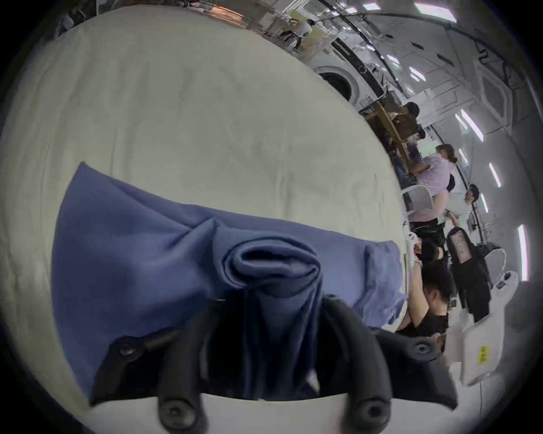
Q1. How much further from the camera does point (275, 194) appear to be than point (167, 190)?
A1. 2.3 inches.

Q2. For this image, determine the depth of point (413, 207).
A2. 44.3 inches.

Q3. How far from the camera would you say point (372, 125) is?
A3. 62.5 inches.

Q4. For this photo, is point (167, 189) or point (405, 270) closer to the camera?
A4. Point (167, 189).

